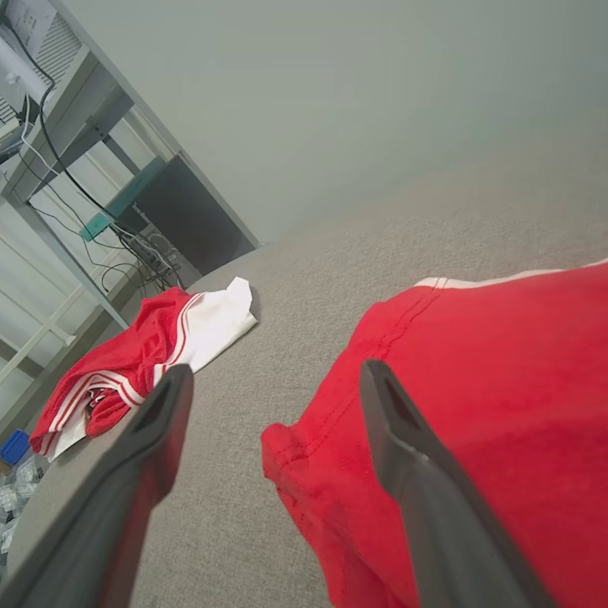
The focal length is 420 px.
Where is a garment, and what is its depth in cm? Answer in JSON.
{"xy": [187, 326], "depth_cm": 44.8}
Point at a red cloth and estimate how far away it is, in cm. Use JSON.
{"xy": [607, 378], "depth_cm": 11.5}
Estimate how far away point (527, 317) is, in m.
0.156
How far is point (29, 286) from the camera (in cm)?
229.2
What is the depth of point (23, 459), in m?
1.830
